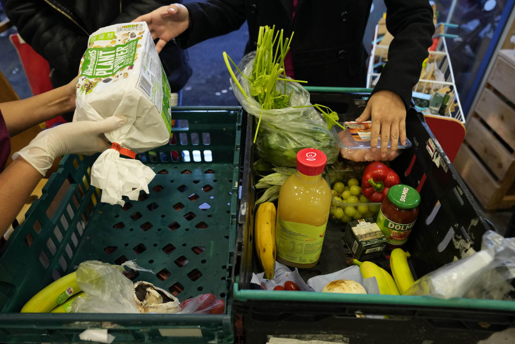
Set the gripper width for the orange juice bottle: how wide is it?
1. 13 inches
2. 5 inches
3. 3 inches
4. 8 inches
3
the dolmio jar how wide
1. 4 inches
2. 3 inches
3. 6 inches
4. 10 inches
2
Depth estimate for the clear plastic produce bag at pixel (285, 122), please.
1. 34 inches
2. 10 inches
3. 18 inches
1
